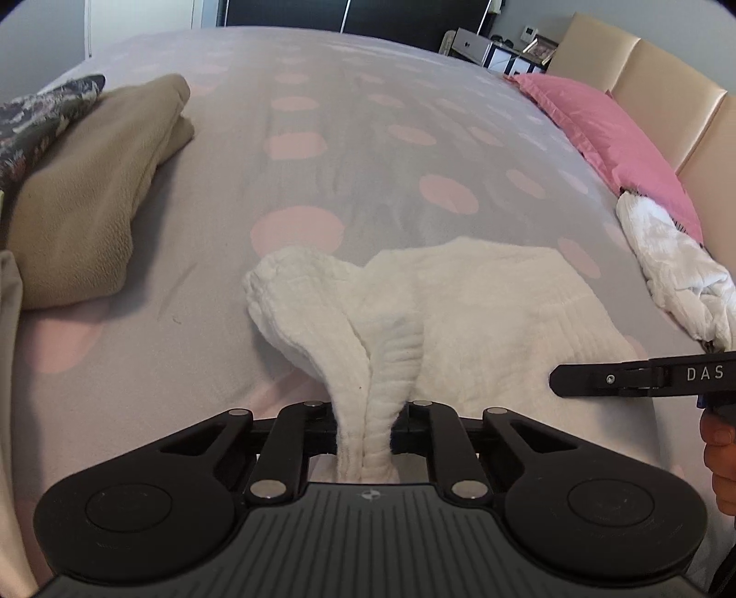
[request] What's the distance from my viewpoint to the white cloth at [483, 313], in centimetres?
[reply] 19.1
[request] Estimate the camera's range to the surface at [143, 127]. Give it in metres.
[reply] 0.197
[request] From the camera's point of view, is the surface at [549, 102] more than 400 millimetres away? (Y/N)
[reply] Y
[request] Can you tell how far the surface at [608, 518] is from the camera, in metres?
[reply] 0.042
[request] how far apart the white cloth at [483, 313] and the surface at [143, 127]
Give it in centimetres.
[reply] 28.2
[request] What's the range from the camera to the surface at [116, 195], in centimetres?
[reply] 15.5
